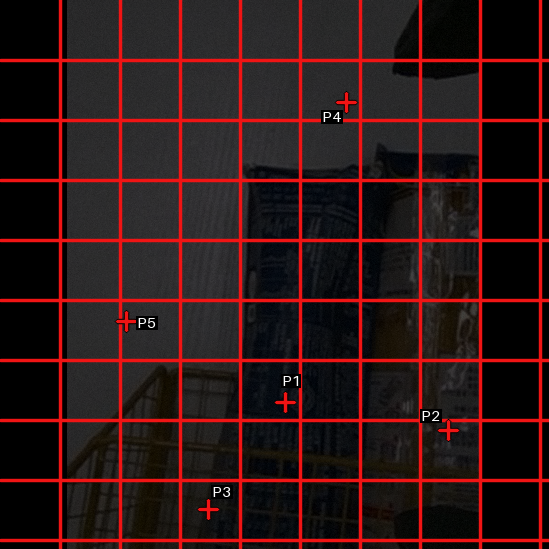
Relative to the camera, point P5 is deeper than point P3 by 3.2 in.
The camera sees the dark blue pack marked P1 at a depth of 11.5 in.
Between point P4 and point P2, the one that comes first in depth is point P2.
